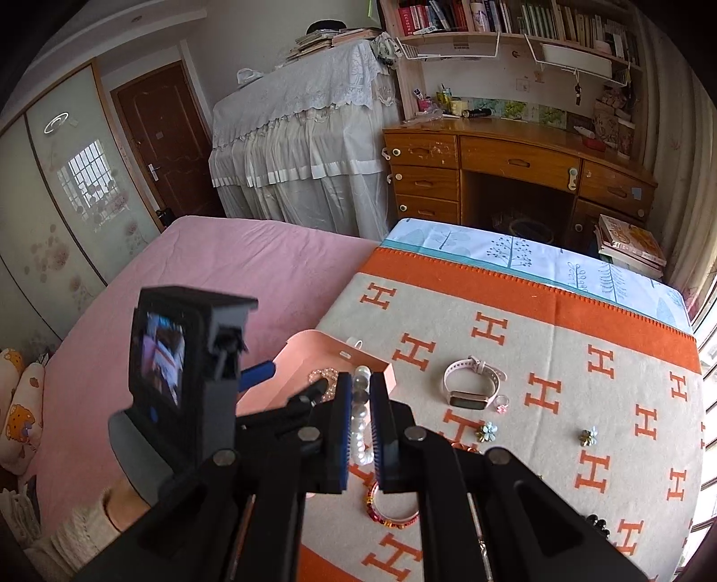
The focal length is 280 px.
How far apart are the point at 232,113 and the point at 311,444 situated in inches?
87.31

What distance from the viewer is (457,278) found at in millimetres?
408

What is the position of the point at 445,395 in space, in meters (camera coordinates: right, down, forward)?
(0.096, 0.097, 0.287)

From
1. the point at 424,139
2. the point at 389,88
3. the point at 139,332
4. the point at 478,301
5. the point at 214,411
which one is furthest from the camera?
the point at 389,88

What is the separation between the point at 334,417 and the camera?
83 millimetres

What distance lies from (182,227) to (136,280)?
0.434 metres

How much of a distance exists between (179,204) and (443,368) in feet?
10.466

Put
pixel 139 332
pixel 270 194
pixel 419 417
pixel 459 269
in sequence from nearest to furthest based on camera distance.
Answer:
pixel 139 332 → pixel 419 417 → pixel 459 269 → pixel 270 194

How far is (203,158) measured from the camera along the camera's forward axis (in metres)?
2.437

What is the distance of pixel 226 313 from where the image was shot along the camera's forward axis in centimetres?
11.7

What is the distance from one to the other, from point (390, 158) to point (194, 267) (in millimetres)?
958

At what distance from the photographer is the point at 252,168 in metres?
1.469

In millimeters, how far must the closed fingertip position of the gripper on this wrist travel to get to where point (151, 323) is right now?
128

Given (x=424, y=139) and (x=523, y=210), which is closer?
(x=424, y=139)

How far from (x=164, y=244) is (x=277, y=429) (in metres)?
1.575

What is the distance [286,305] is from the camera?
0.648 meters

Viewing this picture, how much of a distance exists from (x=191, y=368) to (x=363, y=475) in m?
0.219

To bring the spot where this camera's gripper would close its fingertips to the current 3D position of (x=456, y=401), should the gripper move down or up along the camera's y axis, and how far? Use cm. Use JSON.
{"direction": "down", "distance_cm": 6.3}

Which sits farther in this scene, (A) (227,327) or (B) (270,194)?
(B) (270,194)

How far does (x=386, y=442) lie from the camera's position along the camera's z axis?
0.074 metres

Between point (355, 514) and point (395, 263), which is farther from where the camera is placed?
point (395, 263)

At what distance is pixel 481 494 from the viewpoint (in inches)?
2.25

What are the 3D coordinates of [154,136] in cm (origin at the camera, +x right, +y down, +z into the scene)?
(-215.5, -181.2, 183.0)

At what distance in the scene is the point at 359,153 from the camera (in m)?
1.127

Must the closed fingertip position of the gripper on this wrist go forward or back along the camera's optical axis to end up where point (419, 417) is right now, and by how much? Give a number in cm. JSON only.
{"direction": "forward", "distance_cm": 15.1}

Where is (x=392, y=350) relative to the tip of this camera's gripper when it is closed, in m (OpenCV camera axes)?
(0.042, 0.018, 0.219)

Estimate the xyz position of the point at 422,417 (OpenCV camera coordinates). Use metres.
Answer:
(0.069, 0.120, 0.279)
